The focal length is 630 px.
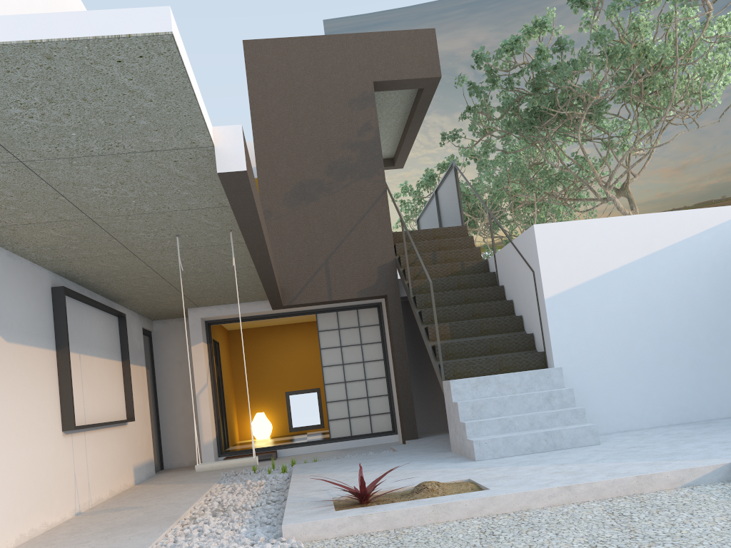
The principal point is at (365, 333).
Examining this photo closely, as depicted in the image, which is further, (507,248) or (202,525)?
(507,248)

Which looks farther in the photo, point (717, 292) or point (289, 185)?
point (289, 185)

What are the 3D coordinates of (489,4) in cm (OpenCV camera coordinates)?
(417, -1109, 2123)

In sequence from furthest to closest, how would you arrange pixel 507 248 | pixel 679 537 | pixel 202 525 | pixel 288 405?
pixel 288 405, pixel 507 248, pixel 202 525, pixel 679 537

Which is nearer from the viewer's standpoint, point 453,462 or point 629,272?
point 453,462

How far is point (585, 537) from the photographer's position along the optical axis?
312 cm

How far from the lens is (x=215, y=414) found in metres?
8.87

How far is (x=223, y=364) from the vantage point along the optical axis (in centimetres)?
1048

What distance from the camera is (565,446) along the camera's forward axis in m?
5.64

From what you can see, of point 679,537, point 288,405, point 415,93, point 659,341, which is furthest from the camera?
point 288,405

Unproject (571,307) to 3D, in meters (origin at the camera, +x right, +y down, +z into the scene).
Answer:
(2.15, -0.27, 6.57)

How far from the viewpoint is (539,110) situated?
8651 millimetres

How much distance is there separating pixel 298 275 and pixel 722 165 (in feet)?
51.2

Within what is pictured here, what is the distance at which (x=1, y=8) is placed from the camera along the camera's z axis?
5.20m

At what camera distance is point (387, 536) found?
3.63 meters

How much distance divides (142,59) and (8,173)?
1.41 metres

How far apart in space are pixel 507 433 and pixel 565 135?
6074 mm

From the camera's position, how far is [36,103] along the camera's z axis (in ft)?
8.84

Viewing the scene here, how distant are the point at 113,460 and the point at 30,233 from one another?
10.3 ft

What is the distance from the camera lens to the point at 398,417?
8802 millimetres

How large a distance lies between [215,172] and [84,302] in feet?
10.8

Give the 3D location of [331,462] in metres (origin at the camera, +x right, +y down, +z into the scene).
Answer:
(-0.37, 1.41, 6.90)

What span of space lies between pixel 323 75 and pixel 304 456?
5.29 m
